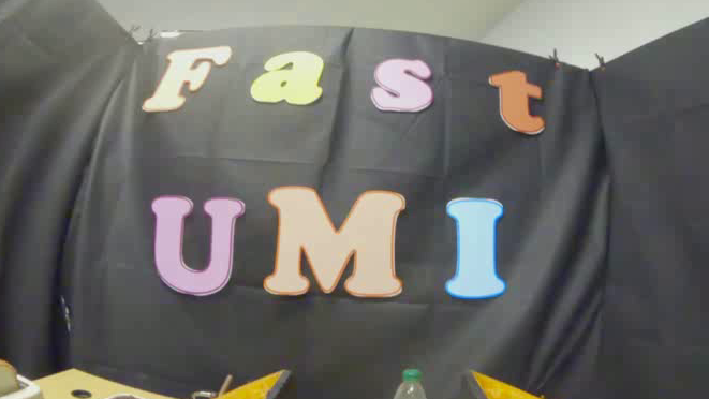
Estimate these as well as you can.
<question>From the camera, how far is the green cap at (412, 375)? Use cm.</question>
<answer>Its depth is about 49.8 centimeters.</answer>
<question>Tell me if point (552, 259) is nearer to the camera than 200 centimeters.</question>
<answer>yes</answer>
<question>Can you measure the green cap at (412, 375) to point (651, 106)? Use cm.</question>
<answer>roughly 102.0 centimeters</answer>
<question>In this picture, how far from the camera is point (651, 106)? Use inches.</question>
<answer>The depth is 27.8 inches.</answer>
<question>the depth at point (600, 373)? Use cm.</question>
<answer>About 72.2 centimeters.</answer>
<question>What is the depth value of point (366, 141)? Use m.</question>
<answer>0.939 meters.</answer>
